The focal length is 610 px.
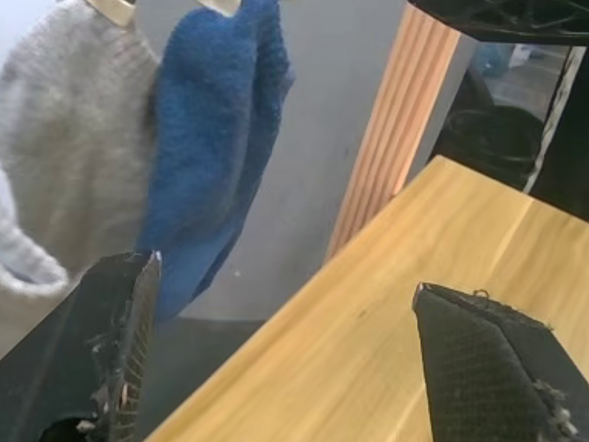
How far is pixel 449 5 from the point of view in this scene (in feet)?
0.623

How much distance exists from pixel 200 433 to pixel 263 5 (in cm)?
22.9

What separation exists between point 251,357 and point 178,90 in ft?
0.674

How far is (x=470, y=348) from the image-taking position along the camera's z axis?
0.084 meters

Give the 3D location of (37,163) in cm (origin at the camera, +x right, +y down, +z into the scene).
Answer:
(-10.6, -2.4, 24.4)

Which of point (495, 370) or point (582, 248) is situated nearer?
point (495, 370)

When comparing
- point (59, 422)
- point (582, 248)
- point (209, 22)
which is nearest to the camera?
point (59, 422)

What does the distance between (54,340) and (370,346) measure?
0.353 meters

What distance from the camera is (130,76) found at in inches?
8.90

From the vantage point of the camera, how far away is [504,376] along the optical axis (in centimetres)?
7.4

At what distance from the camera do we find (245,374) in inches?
14.68

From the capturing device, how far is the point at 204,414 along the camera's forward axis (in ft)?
1.132

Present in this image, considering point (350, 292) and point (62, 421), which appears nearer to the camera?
point (62, 421)

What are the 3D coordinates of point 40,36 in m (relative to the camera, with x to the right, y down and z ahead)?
(-0.091, -0.066, 0.214)

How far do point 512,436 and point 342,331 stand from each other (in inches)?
13.64

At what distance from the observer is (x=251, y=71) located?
0.238m

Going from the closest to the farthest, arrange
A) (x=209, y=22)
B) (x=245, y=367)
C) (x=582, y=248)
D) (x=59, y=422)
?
1. (x=59, y=422)
2. (x=209, y=22)
3. (x=245, y=367)
4. (x=582, y=248)

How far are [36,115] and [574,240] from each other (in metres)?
0.459

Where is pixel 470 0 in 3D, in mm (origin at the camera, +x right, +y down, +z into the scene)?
(52, -65, 186)

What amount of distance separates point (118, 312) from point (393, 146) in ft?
1.635

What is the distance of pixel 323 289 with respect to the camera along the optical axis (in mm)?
450

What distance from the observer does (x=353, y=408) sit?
35.9 centimetres
